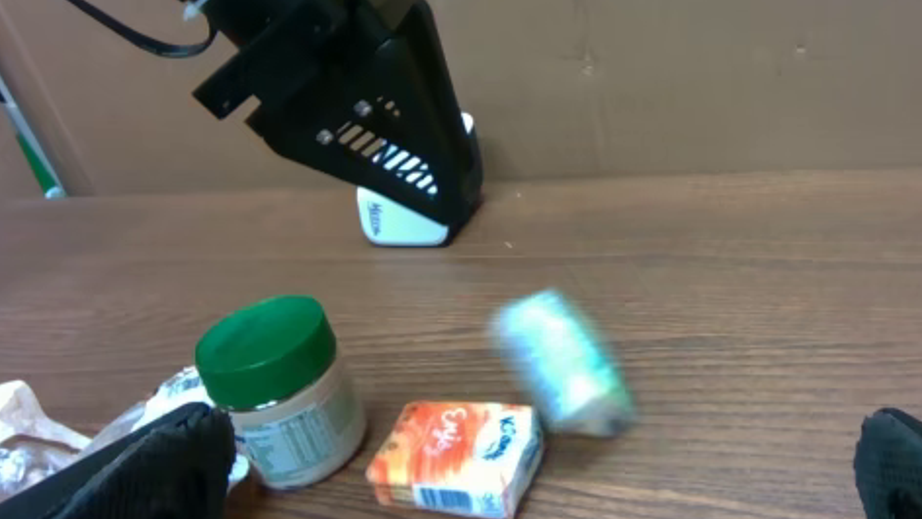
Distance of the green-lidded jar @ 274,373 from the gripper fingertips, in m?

0.256 meters

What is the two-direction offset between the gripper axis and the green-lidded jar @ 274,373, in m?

0.138 meters to the left, then 0.130 meters down

